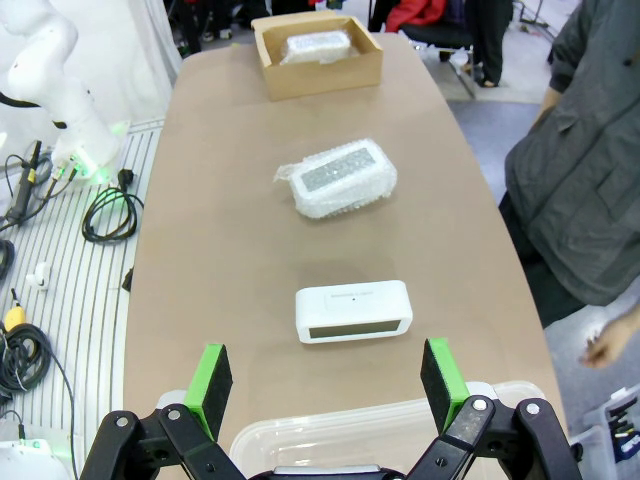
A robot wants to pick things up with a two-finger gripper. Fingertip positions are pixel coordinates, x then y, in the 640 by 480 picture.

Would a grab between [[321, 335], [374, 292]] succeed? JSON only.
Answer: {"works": false, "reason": "too_narrow"}

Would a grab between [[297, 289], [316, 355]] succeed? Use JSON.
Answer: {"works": false, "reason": "off_balance"}

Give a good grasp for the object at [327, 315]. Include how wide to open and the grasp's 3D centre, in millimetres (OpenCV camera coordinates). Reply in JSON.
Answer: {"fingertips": [[341, 282], [360, 346]], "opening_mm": 86, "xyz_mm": [36, 79, 435]}

